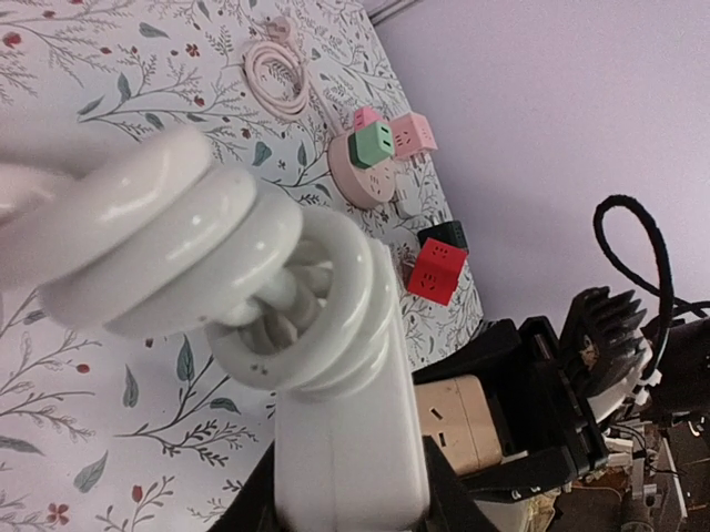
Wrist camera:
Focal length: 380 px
(1) which one is shorter in length in real life, the green cube near 371,144 or the red plug?
Solution: The green cube
(2) Toward the green cube near 371,144, how far does the pink cube near 413,133 need to go in each camera direction: left/right, up/down, forward/back? [cm]
Solution: Left 7.0 cm; down 6.4 cm; back 14.2 cm
(3) In the camera's frame, what displacement brings the red plug near 439,261 to where the green cube near 371,144 is? Give left/right, up/down and forward/back. [cm]
Solution: Left 9.1 cm; up 12.5 cm; back 7.8 cm
